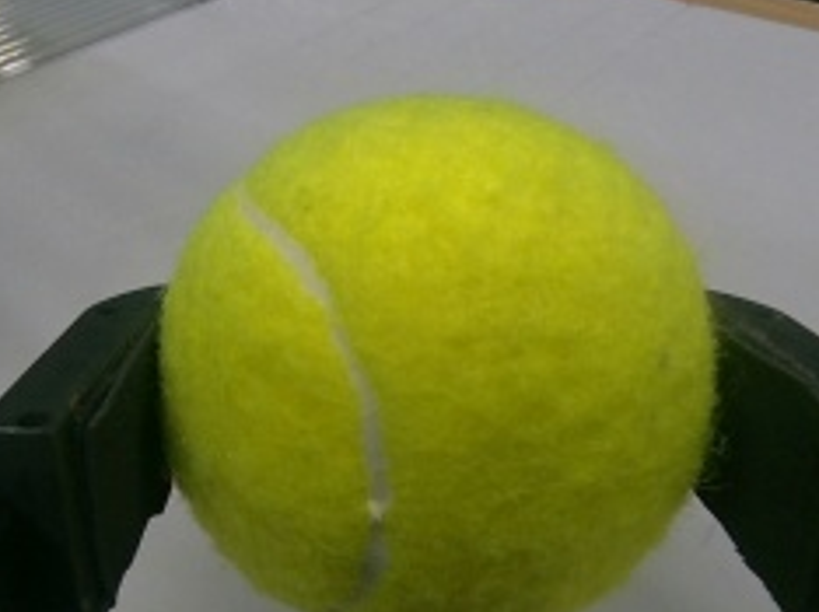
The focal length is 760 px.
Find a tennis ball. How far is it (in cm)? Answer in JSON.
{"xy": [439, 337], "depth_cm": 6.4}
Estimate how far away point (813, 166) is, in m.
0.259
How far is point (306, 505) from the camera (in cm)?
7.0
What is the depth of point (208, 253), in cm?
7.5
